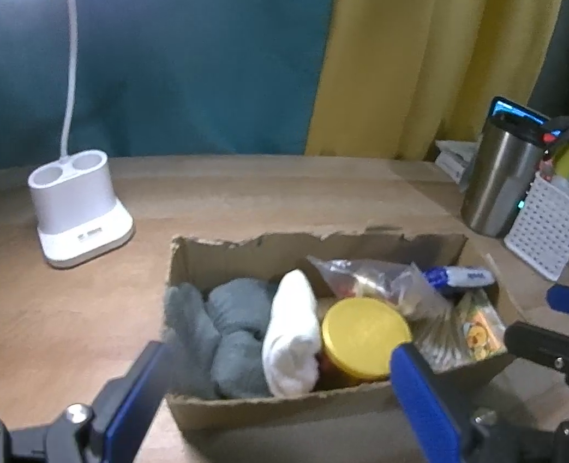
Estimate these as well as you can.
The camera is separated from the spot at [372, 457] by 18.2 cm.
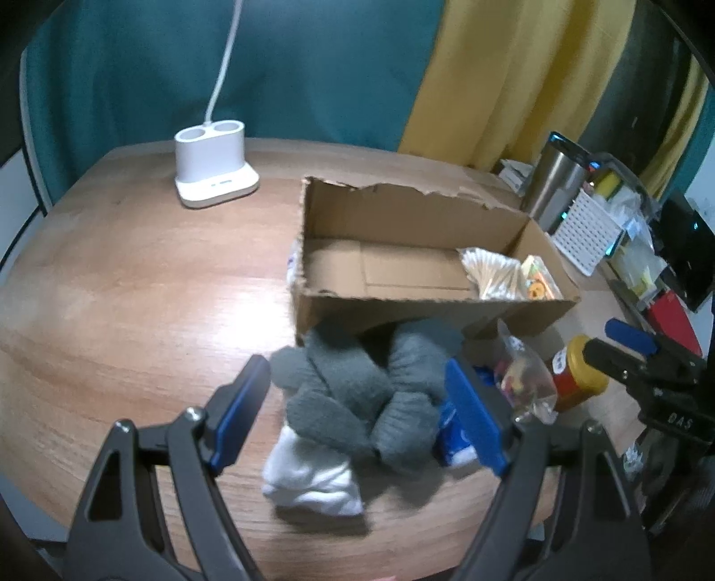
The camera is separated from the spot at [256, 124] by 40.8 cm.
